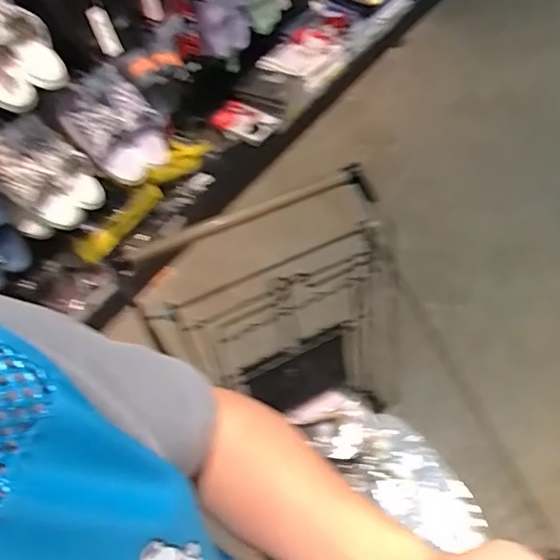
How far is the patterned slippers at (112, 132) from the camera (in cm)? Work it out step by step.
Edges: (75, 83), (154, 169)
Physical span ≈ 28.9 cm
Apparent span = √((154 - 75)² + (169 - 83)²) = 117 px
Focal length ≈ 530 px
Depth = focal length · physical span / apparent span = 530 · 28.9 / 117 = 130.9 cm
